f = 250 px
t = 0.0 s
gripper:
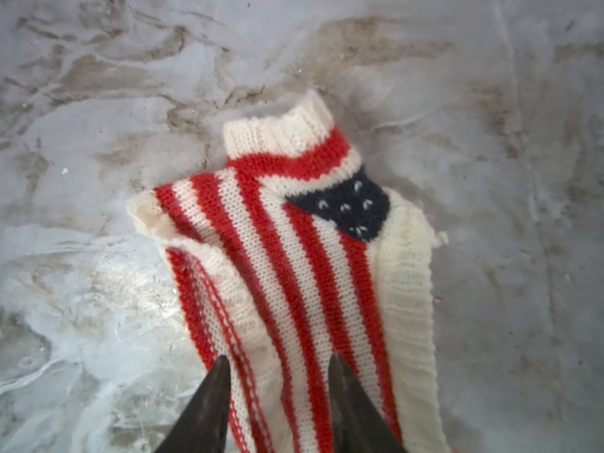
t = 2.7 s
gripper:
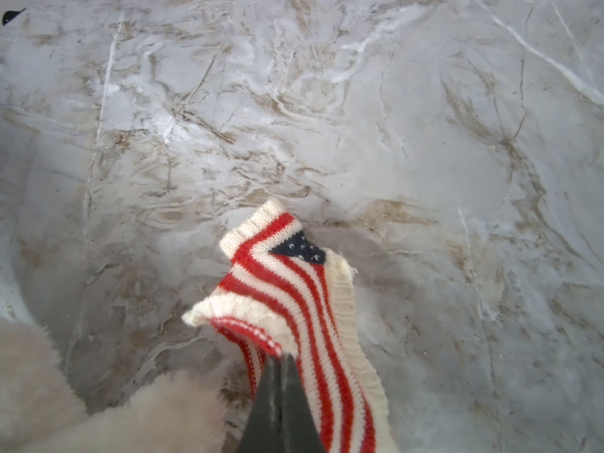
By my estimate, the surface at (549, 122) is 10.2 inches from the camera.
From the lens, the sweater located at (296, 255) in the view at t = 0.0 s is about 4.2 inches away.
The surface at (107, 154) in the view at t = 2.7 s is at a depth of 10.8 inches.
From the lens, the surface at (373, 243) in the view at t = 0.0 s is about 4.2 inches away.
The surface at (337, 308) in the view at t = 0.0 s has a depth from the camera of 4.3 inches.
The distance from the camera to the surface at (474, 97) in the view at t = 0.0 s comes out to 4.5 inches.
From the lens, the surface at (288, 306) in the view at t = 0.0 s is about 4.3 inches away.
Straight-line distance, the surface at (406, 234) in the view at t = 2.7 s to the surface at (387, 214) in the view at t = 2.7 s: 0.9 inches.
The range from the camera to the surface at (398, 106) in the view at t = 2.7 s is 10.7 inches.
